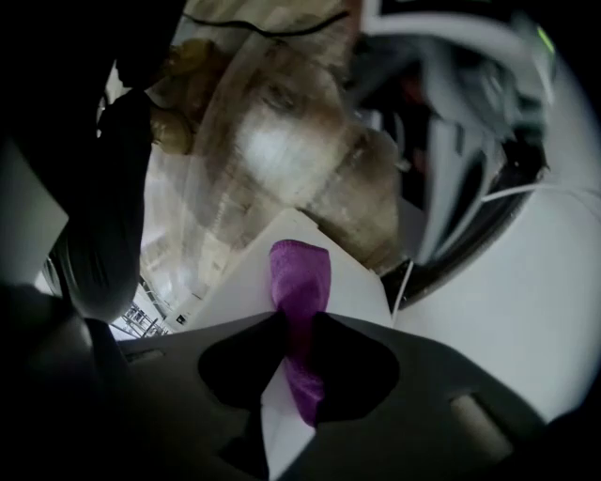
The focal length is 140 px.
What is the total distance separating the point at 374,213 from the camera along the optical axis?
0.248m

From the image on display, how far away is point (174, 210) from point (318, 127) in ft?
1.567

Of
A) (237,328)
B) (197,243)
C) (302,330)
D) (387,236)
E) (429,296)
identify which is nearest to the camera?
(237,328)

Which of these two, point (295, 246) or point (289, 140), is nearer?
point (295, 246)

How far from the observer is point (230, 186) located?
282 millimetres

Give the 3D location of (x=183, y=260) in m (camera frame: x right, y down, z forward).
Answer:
(-0.501, 0.087, 0.496)

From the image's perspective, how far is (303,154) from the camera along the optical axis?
0.732 feet

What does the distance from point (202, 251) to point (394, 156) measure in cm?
57.1

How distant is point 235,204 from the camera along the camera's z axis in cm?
30.4

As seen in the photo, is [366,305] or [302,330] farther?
[366,305]

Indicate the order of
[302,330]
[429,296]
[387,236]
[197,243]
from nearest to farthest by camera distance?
[302,330], [429,296], [387,236], [197,243]

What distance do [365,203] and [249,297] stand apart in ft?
0.783

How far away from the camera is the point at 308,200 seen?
0.265 meters

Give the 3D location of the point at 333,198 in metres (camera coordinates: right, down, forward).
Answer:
(0.059, -0.077, 0.253)

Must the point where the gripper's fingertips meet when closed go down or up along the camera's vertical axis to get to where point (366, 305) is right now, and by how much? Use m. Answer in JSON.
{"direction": "down", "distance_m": 0.053}

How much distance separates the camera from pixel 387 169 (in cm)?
20.4

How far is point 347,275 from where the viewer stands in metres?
0.231

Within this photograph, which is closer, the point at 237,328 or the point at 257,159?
the point at 237,328

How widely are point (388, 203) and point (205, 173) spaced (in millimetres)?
396

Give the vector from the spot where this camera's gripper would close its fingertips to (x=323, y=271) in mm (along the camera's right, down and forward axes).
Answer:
(25, -26, 9)

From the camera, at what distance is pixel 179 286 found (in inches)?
25.91

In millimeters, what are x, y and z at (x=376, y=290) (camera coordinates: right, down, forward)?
(149, 101, 255)

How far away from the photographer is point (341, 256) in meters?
0.262

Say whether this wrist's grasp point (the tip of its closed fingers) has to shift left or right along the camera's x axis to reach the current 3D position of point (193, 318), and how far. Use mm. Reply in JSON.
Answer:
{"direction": "left", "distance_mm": 67}

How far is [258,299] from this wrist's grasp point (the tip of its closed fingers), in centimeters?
3.1

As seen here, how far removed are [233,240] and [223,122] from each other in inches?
11.07

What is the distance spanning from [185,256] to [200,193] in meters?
0.322
